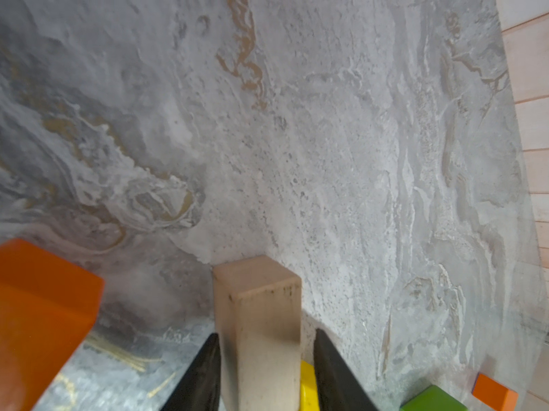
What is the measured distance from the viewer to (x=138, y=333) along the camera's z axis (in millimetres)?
88

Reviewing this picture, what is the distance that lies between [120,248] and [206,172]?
4.1cm

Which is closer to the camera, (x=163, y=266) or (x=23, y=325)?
(x=23, y=325)

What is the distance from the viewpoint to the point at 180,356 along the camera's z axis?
0.098 m

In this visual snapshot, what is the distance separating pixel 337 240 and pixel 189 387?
0.102m

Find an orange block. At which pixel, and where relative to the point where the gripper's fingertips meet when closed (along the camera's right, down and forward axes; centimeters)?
(15,313), offset (-5.8, -2.8, -4.3)

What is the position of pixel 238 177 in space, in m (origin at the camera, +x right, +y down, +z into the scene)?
(-0.016, -0.011, 0.103)

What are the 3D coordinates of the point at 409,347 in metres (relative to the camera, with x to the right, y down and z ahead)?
(0.118, 0.116, 0.203)

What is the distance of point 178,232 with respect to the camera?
0.302 ft

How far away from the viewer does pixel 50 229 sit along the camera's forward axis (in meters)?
0.072

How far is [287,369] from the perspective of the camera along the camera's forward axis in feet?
0.303

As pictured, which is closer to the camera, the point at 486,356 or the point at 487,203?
the point at 487,203

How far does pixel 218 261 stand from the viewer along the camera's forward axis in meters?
0.102

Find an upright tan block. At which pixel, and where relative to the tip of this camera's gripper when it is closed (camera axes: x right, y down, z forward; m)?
(258, 302), offset (-0.003, -0.019, -0.011)

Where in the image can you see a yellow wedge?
[308,384]

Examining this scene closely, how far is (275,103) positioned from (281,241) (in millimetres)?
63

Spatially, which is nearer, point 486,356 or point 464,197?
point 464,197

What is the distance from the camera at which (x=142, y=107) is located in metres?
0.081

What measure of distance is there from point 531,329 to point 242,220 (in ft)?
2.004

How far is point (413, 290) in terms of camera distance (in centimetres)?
19.4
